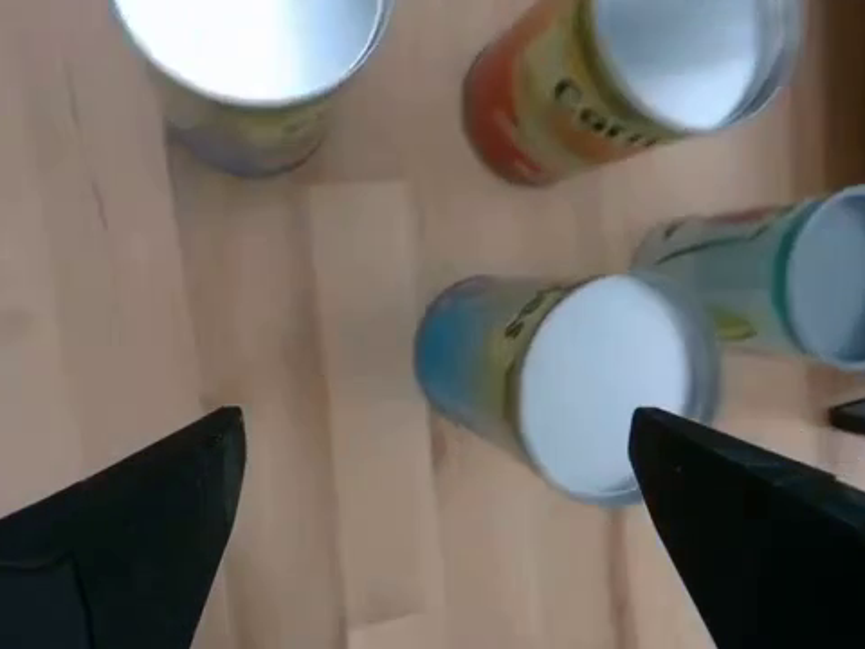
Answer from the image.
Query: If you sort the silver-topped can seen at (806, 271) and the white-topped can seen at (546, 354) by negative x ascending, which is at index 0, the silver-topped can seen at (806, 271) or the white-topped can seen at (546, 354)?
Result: the silver-topped can
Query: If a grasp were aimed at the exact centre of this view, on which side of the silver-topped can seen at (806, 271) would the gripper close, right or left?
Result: left
